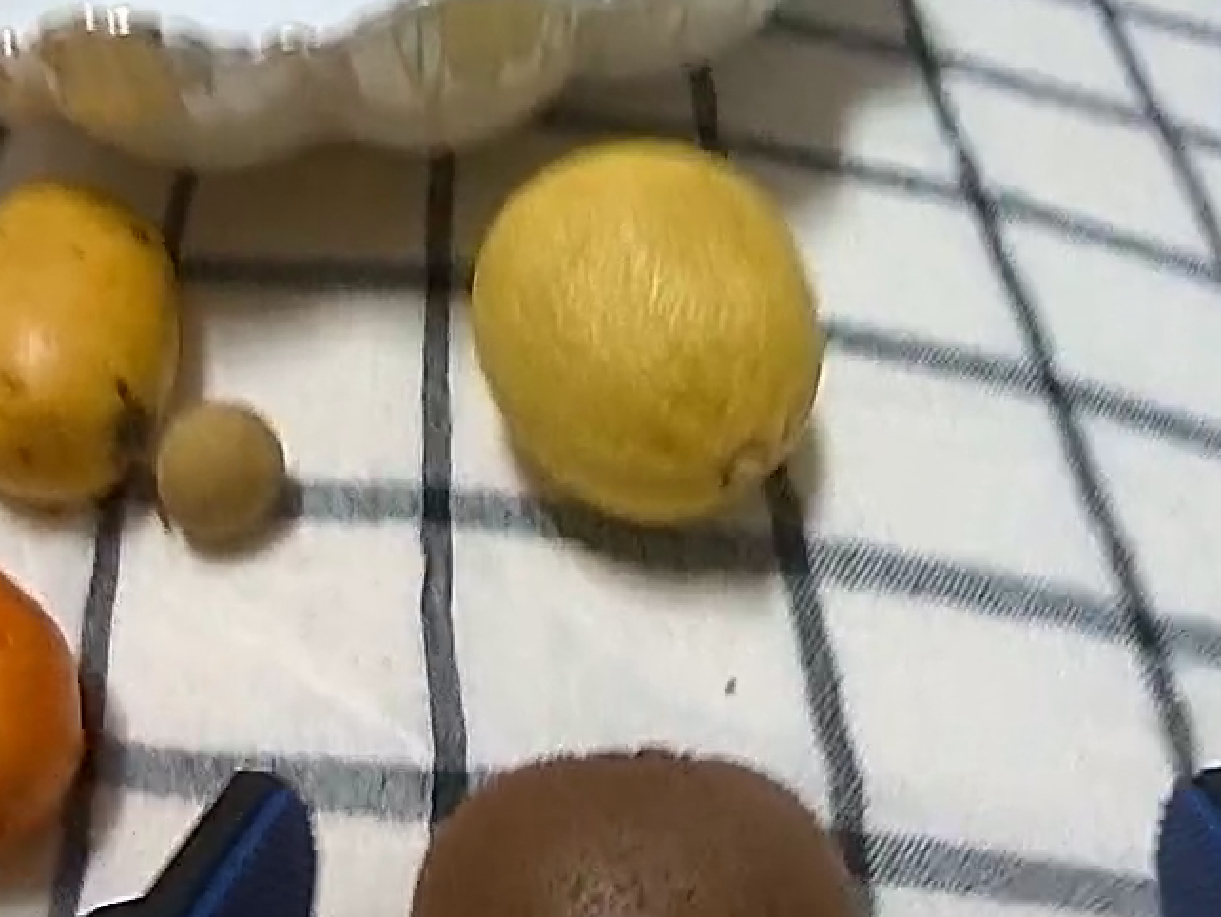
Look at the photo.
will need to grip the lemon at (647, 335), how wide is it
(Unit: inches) about 2.0 in
